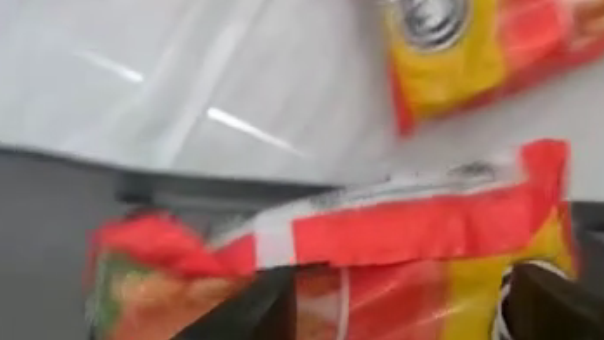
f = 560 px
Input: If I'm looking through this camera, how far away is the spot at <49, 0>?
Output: around 0.197 meters
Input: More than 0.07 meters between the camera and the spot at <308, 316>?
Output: yes
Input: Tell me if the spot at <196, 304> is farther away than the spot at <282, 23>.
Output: no
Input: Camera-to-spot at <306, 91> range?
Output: around 0.194 meters
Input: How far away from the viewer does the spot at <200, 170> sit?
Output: around 0.193 meters
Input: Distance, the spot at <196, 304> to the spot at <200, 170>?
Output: around 0.084 meters
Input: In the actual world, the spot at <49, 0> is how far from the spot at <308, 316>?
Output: around 0.148 meters
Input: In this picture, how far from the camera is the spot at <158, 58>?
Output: around 0.195 meters
